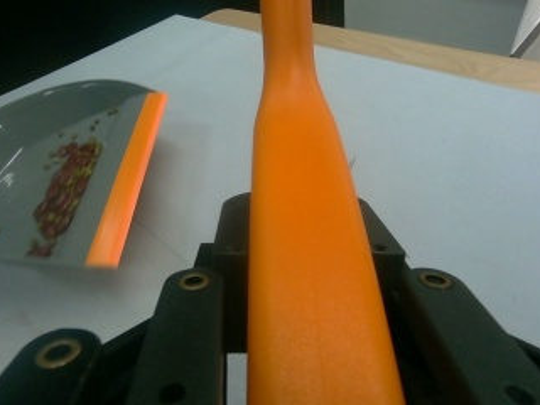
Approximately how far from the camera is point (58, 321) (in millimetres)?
216

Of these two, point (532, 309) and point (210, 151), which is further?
point (210, 151)

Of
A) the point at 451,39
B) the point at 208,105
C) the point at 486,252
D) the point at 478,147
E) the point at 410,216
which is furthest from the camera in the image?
the point at 451,39

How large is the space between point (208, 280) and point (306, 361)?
2.5 cm

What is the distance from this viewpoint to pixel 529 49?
1.481 meters

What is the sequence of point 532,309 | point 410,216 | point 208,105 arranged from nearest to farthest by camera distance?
point 532,309, point 410,216, point 208,105

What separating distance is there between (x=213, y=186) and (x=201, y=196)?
1.3 centimetres

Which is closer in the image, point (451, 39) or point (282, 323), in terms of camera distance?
point (282, 323)

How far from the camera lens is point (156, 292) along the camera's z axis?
0.727 ft

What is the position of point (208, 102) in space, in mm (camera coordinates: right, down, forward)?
(-63, -103, 375)

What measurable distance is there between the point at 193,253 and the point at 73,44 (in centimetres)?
48.4

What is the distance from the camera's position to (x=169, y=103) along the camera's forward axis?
0.384 metres

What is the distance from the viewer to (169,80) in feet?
1.390

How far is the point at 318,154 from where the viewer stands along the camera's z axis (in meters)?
0.091

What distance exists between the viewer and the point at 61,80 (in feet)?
1.496

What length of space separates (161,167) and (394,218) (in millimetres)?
190

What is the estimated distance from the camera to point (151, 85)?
16.54 inches

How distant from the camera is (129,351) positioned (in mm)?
66

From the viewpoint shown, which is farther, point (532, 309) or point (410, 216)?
point (410, 216)

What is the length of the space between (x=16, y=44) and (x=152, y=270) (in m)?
0.474

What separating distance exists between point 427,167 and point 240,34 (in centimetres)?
33.4

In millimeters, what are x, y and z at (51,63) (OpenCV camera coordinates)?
(-328, -209, 538)

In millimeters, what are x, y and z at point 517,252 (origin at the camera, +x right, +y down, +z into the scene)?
(140, 28, 211)
